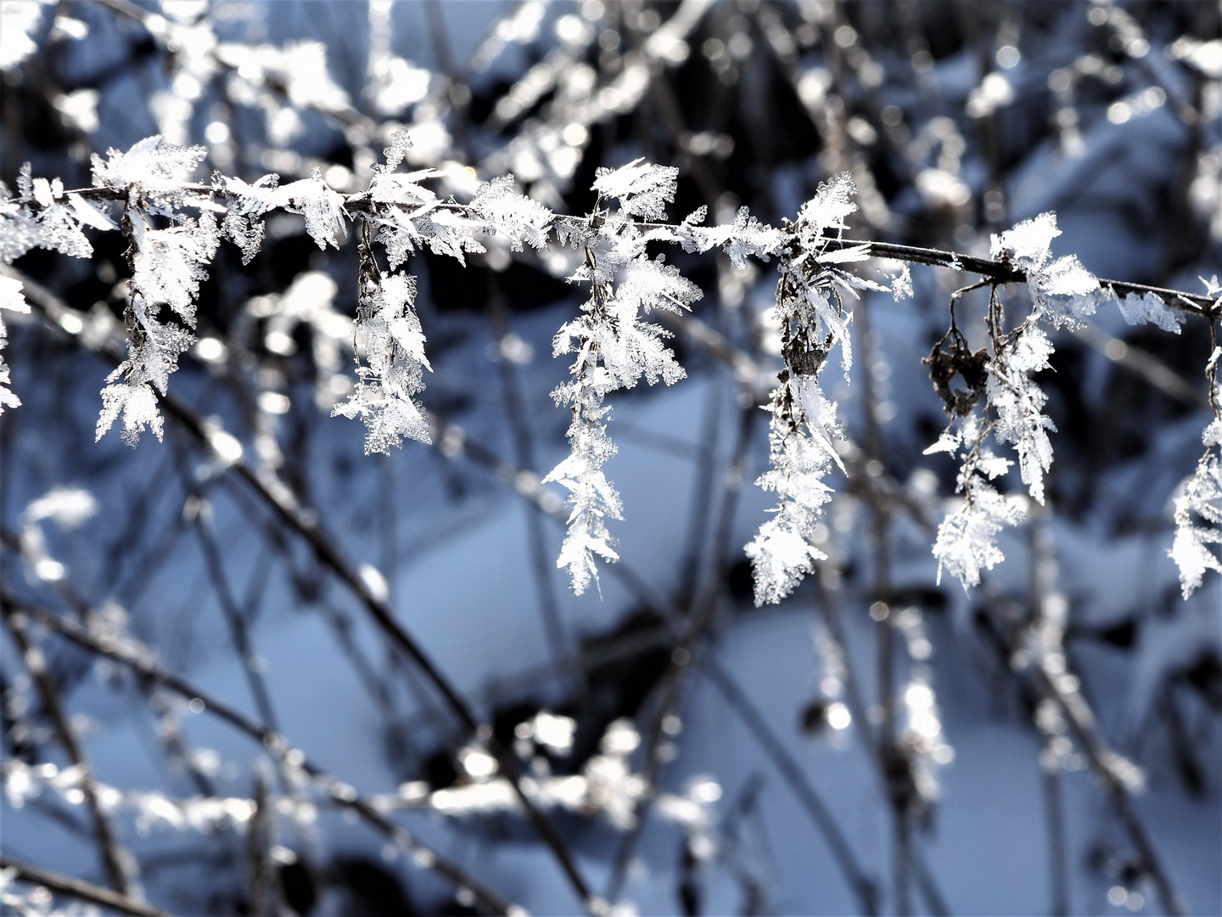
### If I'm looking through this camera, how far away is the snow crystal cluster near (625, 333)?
~0.183 m

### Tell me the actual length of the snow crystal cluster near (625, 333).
~0.061 m

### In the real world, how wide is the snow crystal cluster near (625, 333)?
~0.017 m

